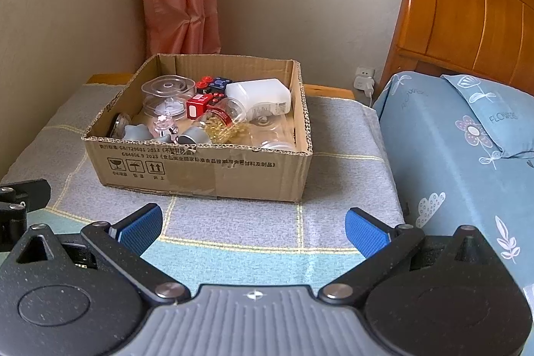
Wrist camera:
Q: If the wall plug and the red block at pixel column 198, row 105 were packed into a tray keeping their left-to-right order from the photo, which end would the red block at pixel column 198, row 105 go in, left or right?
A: left
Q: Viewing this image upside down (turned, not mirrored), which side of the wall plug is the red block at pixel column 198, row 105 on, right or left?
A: right
